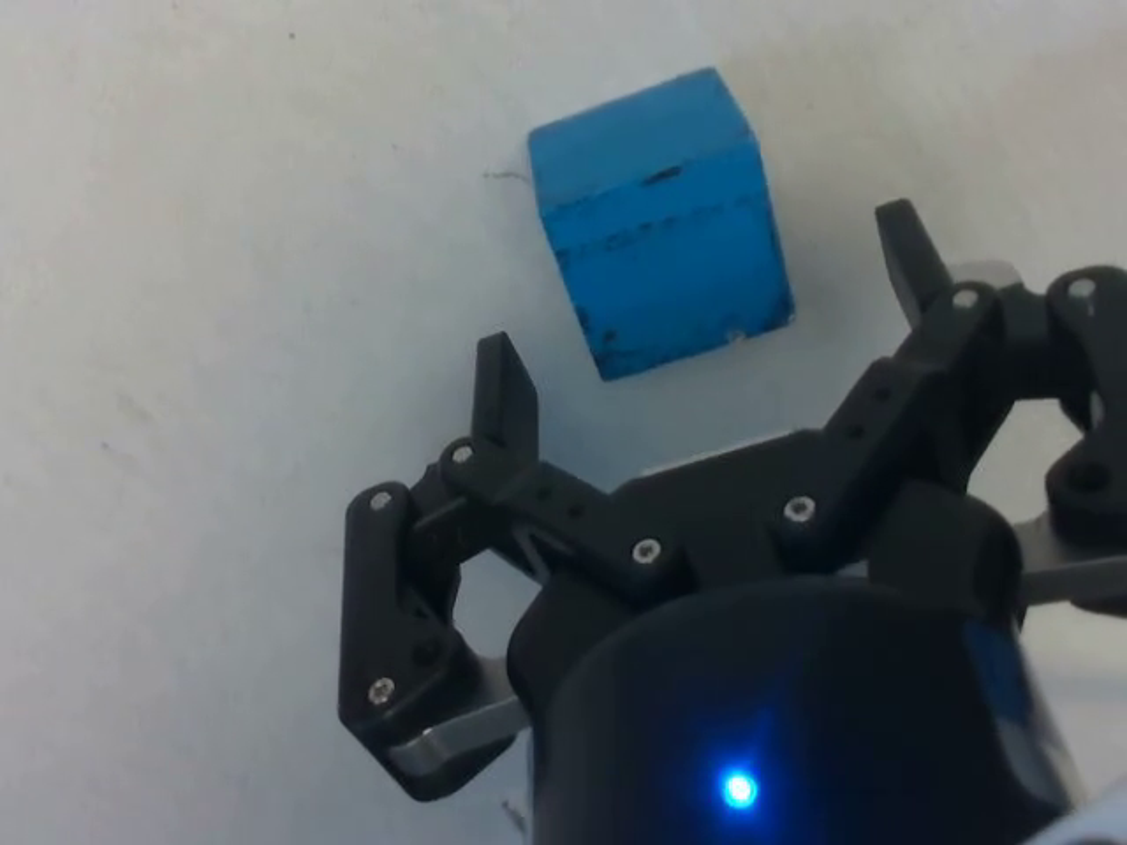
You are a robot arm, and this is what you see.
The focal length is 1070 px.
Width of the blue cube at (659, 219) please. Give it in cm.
4.8 cm
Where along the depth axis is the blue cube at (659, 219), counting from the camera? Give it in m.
0.237 m
